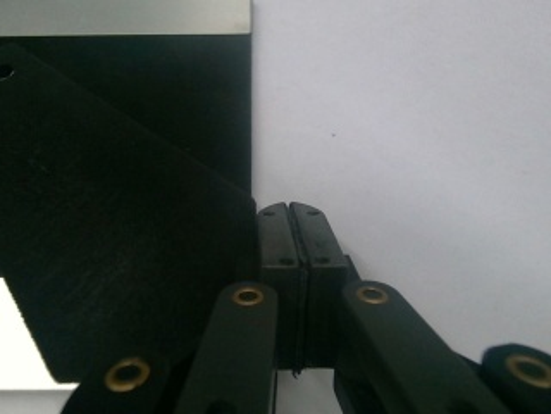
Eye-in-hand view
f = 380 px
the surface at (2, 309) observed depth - 8.7 centimeters
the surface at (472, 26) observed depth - 16.8 centimeters
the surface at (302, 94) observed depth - 14.4 centimeters
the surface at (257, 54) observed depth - 15.4 centimeters
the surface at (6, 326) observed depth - 9.0 centimeters
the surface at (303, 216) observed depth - 9.2 centimeters
